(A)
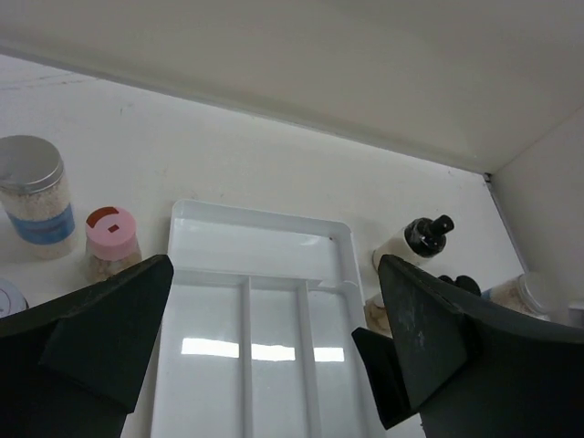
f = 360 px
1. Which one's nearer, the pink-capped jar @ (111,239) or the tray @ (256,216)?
the pink-capped jar
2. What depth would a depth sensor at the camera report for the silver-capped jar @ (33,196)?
Close to 0.322 m.
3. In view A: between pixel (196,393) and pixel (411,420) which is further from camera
Pixel (411,420) lies farther out.
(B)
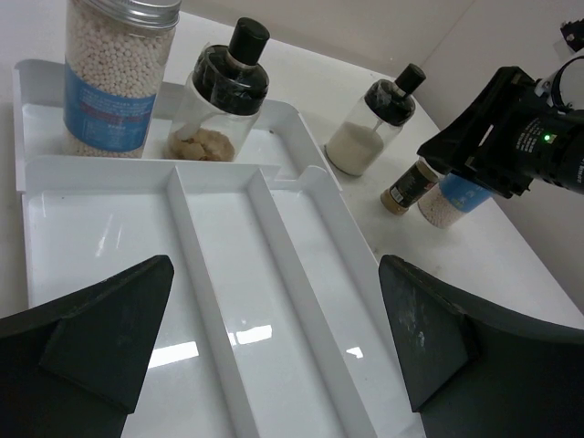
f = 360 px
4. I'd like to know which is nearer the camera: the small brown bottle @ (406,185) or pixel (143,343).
Pixel (143,343) is the nearer one.
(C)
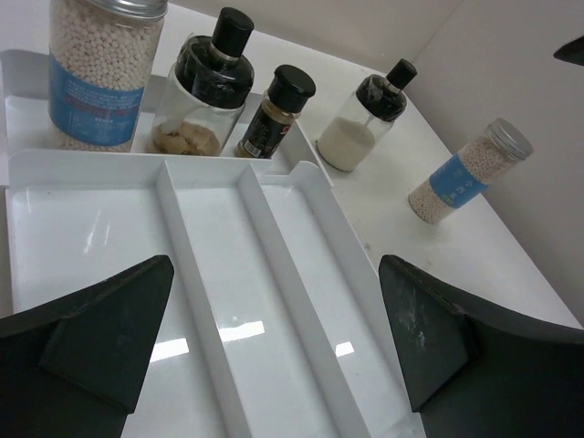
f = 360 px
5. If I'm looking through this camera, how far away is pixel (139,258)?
0.260 m or so.
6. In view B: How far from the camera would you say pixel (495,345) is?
I'd estimate 0.066 m.
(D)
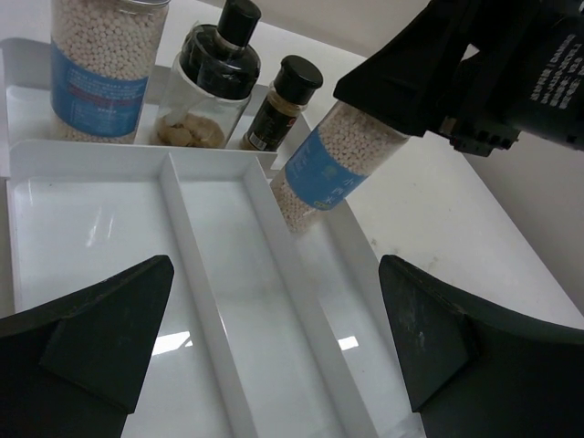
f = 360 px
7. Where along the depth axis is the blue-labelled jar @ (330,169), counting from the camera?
Estimated at 0.272 m.
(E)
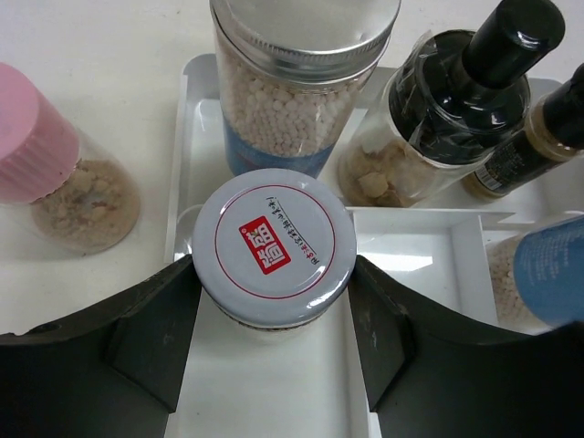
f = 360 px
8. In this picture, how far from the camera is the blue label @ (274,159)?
Depth: 0.157 m.
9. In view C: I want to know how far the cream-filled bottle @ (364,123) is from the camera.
Estimated at 0.412 m.
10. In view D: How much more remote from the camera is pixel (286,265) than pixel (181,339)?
Around 0.062 m, I think.
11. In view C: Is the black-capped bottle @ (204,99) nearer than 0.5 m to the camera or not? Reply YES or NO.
YES
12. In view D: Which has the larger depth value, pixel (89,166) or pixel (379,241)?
That would be pixel (379,241).
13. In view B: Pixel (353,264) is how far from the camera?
Around 0.350 m.
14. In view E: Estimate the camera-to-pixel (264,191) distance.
Maybe 0.138 m.
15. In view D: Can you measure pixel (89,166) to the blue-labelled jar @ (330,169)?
About 0.178 m.
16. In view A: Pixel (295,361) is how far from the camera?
It's 0.456 m away.
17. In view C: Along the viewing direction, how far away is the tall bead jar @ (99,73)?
It's roughly 0.211 m from the lens.
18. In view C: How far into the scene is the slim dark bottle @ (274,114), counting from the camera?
It's 0.330 m away.
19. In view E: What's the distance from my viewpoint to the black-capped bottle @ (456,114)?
The black-capped bottle @ (456,114) sits about 0.145 m away.
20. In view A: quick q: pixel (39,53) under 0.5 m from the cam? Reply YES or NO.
NO
